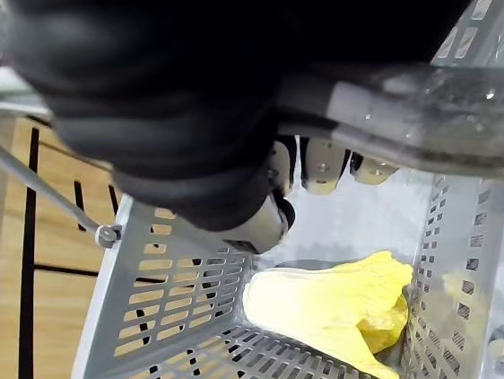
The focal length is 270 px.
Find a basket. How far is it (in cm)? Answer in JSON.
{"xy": [168, 342], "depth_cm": 28.6}
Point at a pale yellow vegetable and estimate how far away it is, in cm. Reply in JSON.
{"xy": [347, 321], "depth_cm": 30.4}
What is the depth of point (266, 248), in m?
0.12
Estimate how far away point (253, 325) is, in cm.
37.1
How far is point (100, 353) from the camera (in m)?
0.22
